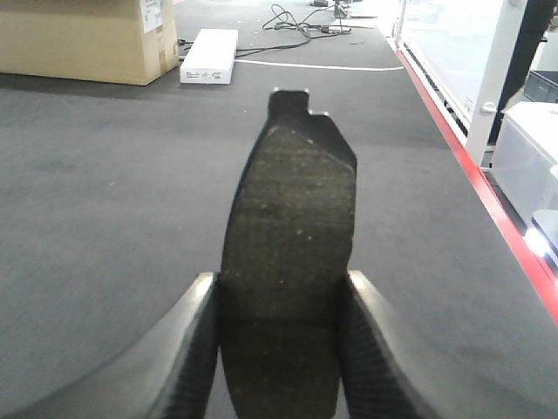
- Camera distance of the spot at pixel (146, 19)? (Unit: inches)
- Somewhere near 43.8 inches.
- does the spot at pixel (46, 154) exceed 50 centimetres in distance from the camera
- Yep
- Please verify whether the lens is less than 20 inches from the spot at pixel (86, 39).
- Nope
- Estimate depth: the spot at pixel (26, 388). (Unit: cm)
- Looks like 38.6 centimetres.
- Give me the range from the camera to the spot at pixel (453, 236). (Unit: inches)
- 23.7 inches from the camera.
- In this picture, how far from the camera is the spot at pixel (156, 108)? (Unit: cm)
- Somewhere near 101.7 centimetres.
